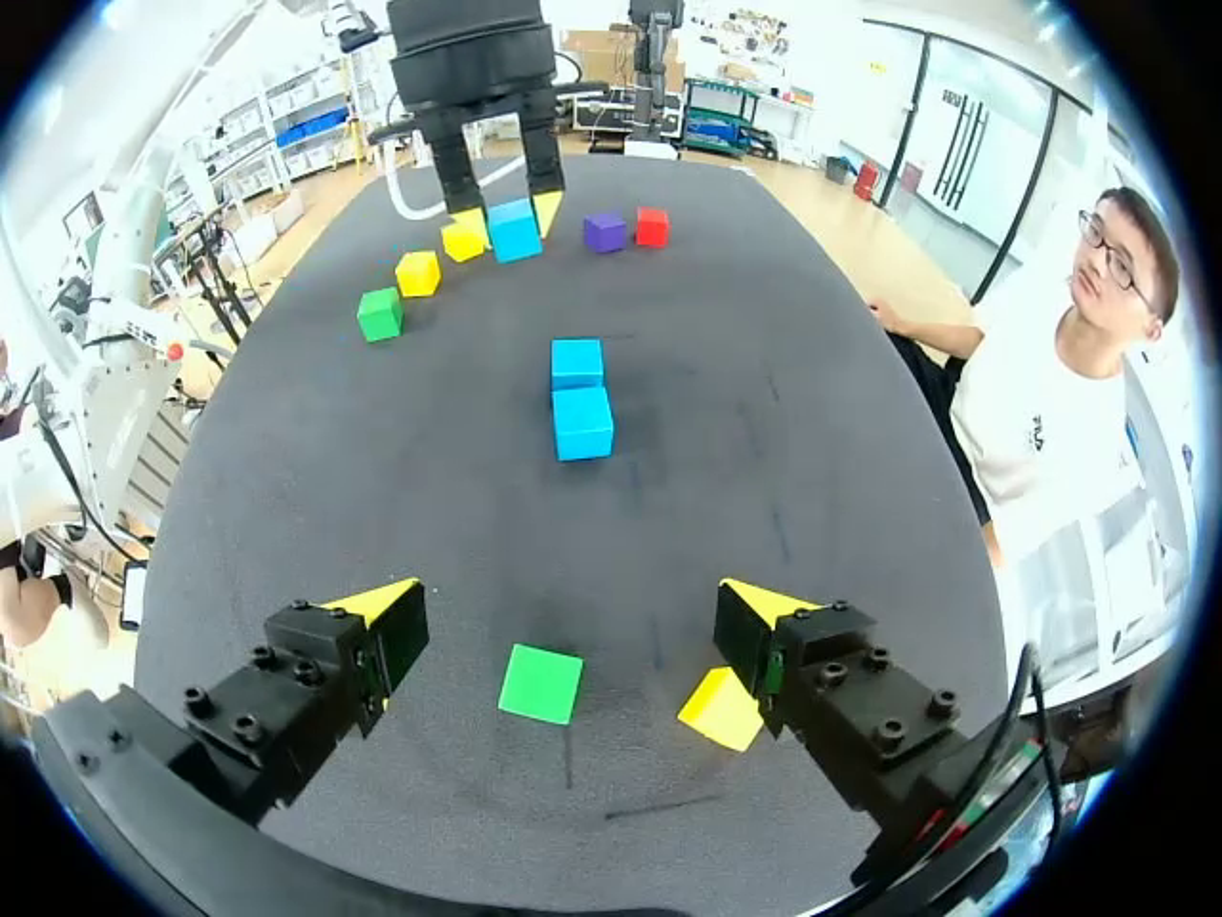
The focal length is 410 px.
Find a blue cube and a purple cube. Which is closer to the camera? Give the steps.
Blue cube: pixel (583, 421), depth ≈ 21.6 cm
Purple cube: pixel (604, 228), depth ≈ 34.0 cm
Compare the depths: 21.6 < 34.0
Closer: blue cube
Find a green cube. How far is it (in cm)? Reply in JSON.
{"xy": [541, 679], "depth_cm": 14.3}
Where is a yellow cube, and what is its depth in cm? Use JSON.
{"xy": [417, 272], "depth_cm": 30.4}
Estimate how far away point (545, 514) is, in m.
0.216
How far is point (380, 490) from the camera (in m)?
0.221
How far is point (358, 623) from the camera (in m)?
0.066
